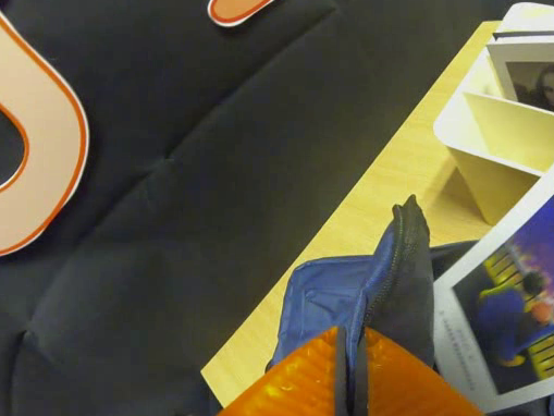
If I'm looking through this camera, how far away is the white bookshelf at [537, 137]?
0.323 meters
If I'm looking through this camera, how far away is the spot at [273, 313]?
0.591 meters
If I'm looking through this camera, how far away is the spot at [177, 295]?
0.497 meters
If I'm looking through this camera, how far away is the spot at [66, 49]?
0.272 meters
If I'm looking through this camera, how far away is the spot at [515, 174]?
0.277 meters
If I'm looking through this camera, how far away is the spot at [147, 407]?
0.514 meters
